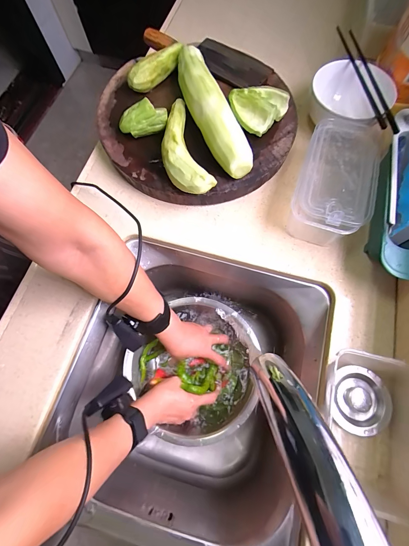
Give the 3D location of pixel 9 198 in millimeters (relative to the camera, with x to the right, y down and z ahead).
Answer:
(-158, -61, 209)

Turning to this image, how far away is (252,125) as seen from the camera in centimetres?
45.8

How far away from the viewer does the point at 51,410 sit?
37.5cm

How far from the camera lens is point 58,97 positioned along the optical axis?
1.739 metres

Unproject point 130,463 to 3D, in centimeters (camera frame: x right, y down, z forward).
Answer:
(-13.7, 35.0, 47.6)

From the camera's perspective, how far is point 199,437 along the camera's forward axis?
460 mm

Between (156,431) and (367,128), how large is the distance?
2.124 ft

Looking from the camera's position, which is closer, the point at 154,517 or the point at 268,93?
the point at 154,517

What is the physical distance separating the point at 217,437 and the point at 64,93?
219.9 cm

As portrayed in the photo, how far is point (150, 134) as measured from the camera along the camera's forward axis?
1.468 ft

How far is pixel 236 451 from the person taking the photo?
0.497 m

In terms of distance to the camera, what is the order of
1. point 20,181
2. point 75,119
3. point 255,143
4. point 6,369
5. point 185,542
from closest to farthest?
1. point 20,181
2. point 185,542
3. point 6,369
4. point 255,143
5. point 75,119

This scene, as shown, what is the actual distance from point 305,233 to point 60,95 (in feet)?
6.744

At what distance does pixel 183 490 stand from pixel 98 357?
27.3cm

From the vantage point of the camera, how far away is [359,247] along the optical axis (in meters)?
0.434

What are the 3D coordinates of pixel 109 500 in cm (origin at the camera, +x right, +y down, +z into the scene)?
(-13.3, 32.0, 36.5)

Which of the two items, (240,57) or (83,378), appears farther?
(240,57)

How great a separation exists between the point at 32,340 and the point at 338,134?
584 millimetres

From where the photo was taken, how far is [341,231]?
0.373 m

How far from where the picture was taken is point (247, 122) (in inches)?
18.24

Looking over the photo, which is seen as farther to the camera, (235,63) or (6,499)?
(235,63)

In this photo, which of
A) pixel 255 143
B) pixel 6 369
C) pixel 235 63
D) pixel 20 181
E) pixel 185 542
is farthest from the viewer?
pixel 235 63

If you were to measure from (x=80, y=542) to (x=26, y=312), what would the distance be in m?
0.419
